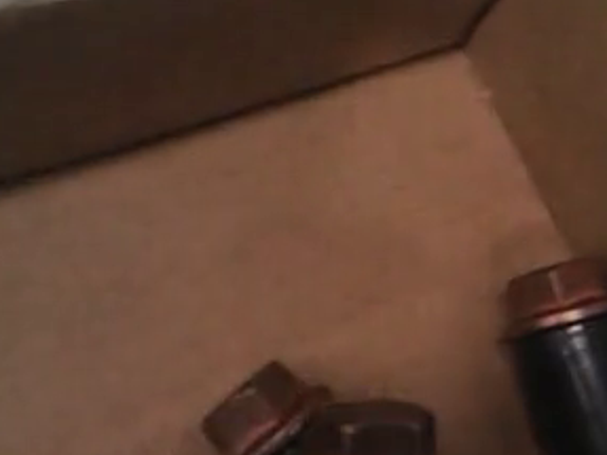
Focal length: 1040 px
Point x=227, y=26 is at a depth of 13.5 centimeters.
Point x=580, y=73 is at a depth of 14.8 centimeters.
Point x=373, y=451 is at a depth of 10.7 centimeters.
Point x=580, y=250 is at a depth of 16.5 centimeters.
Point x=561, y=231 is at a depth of 16.9 centimeters.
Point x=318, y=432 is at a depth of 11.3 centimeters.
